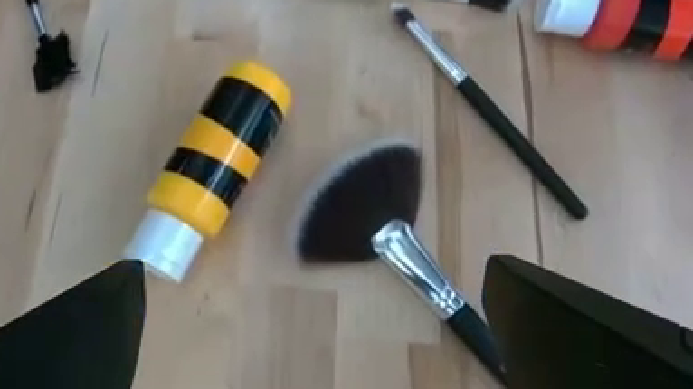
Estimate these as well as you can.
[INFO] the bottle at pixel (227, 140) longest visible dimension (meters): 0.098
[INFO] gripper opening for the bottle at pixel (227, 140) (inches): 1.2
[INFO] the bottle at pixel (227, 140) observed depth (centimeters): 24.5
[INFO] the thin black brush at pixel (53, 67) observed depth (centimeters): 28.8
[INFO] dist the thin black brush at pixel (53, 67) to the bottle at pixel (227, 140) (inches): 4.2
